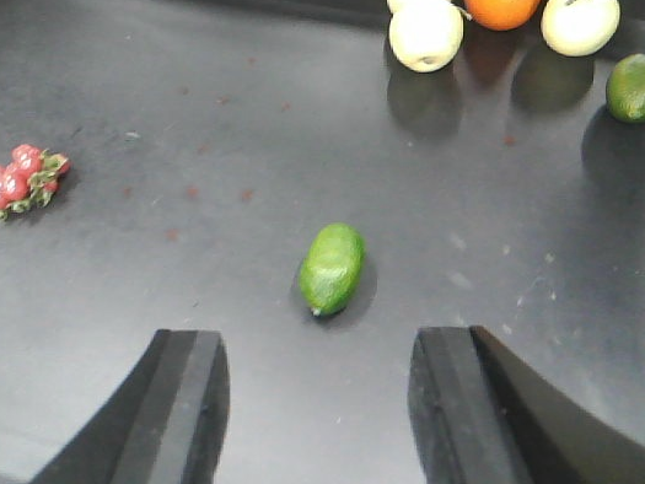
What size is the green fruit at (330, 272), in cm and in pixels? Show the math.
Real size ≈ 7.9 cm
Endpoints: (311, 311), (353, 228)
Size in pixels = √((353 - 311)² + (311 - 228)²) = 93 px
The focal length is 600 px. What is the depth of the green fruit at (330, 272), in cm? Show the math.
Distance = focal length × real size / size in pixels = 600 × 7.9 / 93 = 51.0 cm
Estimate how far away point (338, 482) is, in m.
0.43
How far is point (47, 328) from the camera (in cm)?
50.8
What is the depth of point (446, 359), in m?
0.10
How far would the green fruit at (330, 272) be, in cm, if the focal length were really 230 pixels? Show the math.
Distance = focal length × real size / size in pixels = 230 × 7.9 / 93 = 19.5 cm
